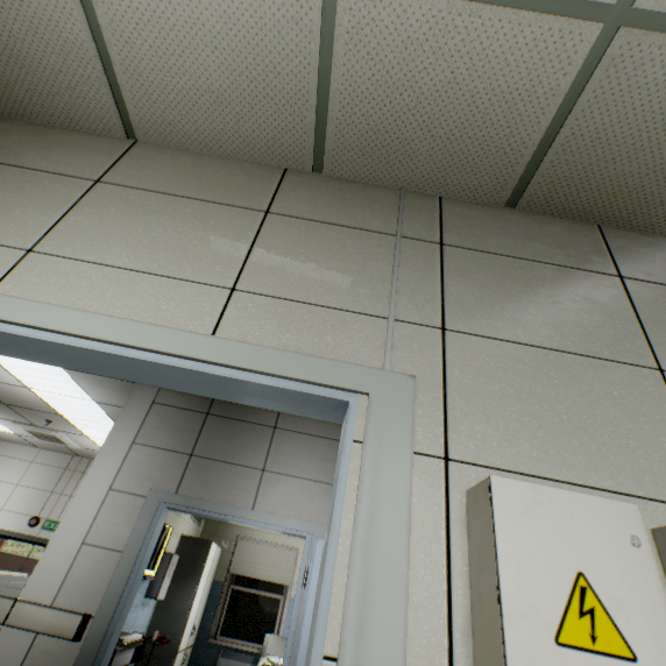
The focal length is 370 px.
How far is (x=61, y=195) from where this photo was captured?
1632 mm

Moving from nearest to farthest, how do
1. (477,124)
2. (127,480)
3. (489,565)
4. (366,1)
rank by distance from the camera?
(489,565) → (366,1) → (477,124) → (127,480)

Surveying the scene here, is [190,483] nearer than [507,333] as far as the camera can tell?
No

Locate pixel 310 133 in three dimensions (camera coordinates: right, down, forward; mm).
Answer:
(-109, -960, 1749)

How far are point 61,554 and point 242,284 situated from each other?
12.3 ft

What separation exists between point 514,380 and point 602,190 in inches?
45.0

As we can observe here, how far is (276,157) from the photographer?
6.16 ft

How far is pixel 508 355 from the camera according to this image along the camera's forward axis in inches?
54.0

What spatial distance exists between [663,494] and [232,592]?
28.3ft

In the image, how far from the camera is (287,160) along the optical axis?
1.88 metres

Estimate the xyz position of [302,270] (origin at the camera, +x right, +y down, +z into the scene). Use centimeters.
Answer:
(-13, -26, 151)

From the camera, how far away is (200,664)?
6.96 meters

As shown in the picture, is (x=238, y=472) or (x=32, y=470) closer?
(x=238, y=472)

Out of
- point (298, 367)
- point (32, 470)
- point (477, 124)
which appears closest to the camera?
point (298, 367)

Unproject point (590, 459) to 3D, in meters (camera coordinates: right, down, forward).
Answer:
(0.80, 0.39, 1.18)

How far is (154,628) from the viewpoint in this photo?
5.94m

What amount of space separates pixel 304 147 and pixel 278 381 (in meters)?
1.23

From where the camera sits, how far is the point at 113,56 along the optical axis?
1610 millimetres

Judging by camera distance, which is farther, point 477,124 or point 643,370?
point 477,124

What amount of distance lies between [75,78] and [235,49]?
85 cm

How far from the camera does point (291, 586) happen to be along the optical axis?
7.72m

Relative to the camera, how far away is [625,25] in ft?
4.19

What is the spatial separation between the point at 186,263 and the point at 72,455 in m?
9.56
